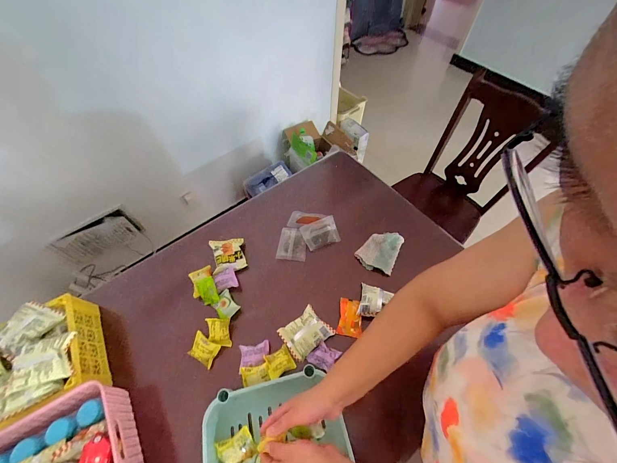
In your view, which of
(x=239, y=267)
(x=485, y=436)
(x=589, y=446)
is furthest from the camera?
(x=239, y=267)

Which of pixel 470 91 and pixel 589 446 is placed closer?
pixel 589 446

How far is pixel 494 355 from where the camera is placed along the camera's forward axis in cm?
27.2

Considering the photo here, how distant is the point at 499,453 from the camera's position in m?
0.238

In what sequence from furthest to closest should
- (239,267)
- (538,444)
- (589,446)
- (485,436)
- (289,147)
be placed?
(289,147), (239,267), (485,436), (538,444), (589,446)

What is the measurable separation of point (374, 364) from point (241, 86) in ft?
3.517

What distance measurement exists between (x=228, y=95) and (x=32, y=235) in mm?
947

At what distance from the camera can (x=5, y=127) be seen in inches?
33.31

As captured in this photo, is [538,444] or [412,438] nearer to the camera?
[538,444]

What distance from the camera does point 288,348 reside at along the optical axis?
2.057 feet

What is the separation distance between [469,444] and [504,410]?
0.167ft

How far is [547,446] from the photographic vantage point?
0.210 m

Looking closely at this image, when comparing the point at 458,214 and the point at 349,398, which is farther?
the point at 458,214

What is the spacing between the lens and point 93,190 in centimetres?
110.4

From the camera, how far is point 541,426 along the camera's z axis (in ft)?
0.723

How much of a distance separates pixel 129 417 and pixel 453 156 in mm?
1378

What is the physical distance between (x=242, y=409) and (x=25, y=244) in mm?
1105

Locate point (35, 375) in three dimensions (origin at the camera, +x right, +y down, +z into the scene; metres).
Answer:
(-0.512, 0.269, 0.492)

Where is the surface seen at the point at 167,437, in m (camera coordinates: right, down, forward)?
(-0.335, 0.490, 0.625)

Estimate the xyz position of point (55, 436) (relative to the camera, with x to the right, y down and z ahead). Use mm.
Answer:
(-464, 376, 481)

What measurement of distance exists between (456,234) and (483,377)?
113.8 cm

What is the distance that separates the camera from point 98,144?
103.1cm

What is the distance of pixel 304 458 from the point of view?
389 mm
